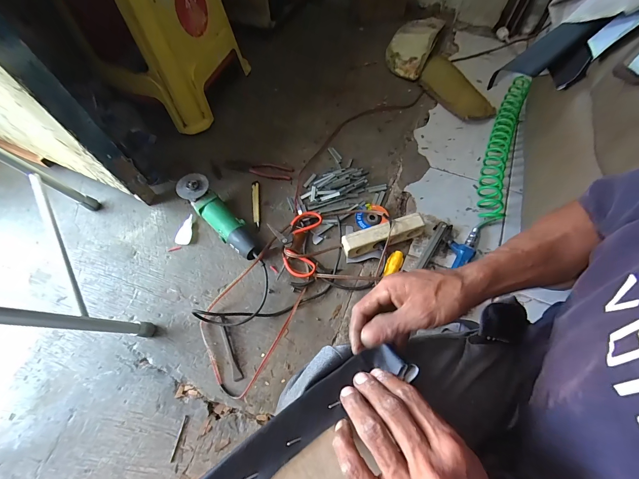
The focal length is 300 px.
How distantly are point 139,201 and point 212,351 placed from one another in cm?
45.4

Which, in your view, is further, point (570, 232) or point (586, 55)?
point (586, 55)

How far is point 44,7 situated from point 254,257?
71.2 centimetres

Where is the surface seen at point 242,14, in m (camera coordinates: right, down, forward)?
(-0.273, -0.801, 1.052)

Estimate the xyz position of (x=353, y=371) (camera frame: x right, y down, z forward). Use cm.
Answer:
(3.3, 12.8, 28.4)

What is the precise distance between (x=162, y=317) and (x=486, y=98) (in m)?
1.146

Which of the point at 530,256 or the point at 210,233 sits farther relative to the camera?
the point at 210,233

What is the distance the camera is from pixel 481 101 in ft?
3.188

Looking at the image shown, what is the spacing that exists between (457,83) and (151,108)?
0.983 metres

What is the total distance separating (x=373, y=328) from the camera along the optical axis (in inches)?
11.45

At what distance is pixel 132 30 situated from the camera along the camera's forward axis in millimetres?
664

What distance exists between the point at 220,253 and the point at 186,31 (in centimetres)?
55.5

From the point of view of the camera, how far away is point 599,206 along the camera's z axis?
0.321 meters

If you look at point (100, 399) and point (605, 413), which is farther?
point (100, 399)

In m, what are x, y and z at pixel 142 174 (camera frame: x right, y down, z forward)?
(-0.448, -0.165, 0.747)

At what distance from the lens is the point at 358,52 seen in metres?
1.162

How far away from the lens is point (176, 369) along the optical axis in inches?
23.99

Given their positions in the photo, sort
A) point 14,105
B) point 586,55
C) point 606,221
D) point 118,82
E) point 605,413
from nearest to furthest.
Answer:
point 605,413 < point 606,221 < point 14,105 < point 586,55 < point 118,82

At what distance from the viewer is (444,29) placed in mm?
1202

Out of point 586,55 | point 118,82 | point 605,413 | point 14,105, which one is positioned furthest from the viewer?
point 118,82

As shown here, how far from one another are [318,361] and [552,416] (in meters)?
0.216

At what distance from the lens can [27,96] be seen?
1.615 ft

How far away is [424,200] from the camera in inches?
31.25
